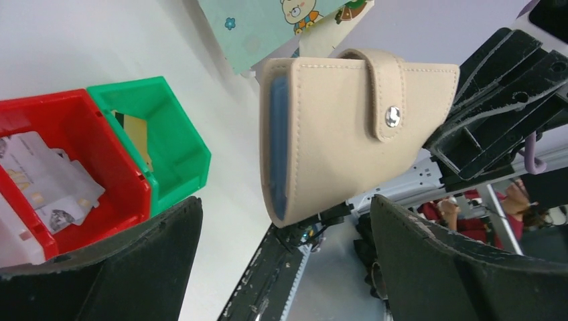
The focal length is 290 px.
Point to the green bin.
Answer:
(136,137)

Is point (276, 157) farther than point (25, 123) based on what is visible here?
No

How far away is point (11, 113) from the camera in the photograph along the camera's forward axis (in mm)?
282

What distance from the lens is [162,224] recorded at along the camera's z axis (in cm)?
10.0

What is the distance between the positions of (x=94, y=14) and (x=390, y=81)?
54.6 centimetres

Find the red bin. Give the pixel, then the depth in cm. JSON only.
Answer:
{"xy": [47, 187], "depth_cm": 32.4}

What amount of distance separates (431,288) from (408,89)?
92 millimetres

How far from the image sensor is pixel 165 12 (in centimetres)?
61.4

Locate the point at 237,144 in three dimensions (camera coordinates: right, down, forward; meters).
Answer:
(-0.113, -0.037, 0.641)

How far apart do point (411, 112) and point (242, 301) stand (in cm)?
45.6

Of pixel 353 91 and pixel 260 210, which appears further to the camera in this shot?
pixel 260 210

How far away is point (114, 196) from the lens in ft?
1.223

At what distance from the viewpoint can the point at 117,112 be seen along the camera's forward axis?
0.429 meters

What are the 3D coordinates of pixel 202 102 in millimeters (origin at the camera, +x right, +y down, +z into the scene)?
(-179, -122, 601)

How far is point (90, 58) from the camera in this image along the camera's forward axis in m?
0.440

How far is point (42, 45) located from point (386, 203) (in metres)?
0.498

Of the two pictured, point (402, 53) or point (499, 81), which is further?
point (402, 53)

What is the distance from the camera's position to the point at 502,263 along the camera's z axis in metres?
0.061

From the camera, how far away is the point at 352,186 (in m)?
0.151
